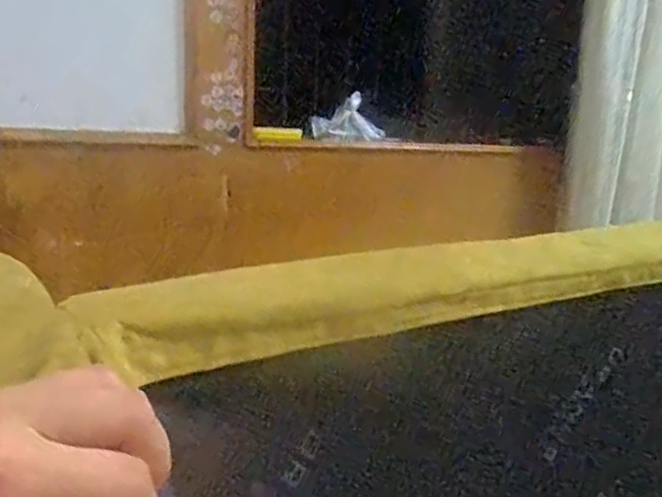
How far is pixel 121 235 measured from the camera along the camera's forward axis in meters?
1.119

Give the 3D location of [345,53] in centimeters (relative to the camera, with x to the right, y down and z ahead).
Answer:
(3.3, -43.3, 139.6)

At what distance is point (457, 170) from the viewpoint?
4.550ft

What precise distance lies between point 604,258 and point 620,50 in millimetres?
760

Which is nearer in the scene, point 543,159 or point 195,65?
point 195,65

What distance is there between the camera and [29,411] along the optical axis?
0.642 ft

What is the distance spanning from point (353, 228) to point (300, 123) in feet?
0.880

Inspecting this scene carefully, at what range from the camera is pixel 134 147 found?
109.9 centimetres

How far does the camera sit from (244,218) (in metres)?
1.209

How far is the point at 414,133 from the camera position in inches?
58.13

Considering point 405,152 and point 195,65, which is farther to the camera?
point 405,152

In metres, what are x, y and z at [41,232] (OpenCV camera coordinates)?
(-0.486, -0.026, 1.055)

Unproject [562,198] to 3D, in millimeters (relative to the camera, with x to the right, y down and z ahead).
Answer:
(512, -111, 1395)

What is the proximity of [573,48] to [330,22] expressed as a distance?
0.540 m

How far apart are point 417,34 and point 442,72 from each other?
0.103 m

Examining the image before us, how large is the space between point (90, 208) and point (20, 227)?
0.113 m

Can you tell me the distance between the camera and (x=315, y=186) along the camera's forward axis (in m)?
1.284

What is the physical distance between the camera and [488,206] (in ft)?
4.575

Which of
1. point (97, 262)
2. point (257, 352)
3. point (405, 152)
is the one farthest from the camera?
point (405, 152)

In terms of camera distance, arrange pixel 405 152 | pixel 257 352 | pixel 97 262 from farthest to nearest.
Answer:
1. pixel 405 152
2. pixel 97 262
3. pixel 257 352

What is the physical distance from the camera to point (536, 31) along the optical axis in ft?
4.603

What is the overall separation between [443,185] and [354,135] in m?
0.223

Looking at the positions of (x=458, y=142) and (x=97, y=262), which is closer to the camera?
(x=97, y=262)
